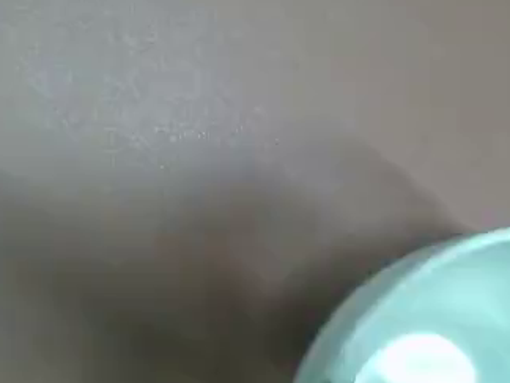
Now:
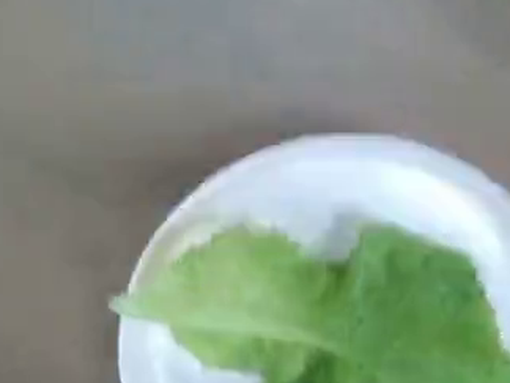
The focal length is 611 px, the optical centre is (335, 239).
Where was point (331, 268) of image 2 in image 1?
out of view
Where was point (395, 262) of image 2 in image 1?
out of view
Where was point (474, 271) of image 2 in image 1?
out of view
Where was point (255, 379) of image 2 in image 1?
out of view
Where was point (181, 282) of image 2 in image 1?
out of view
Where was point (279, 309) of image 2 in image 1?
out of view
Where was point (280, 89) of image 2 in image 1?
out of view
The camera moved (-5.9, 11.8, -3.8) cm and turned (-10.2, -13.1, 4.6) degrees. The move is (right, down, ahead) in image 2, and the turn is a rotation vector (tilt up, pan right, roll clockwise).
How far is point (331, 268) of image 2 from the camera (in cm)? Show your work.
In image 1: out of view, so can't triangulate
Depth ≈ 25.5 cm
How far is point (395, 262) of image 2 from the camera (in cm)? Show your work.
In image 1: out of view, so can't triangulate
Depth ≈ 25.3 cm
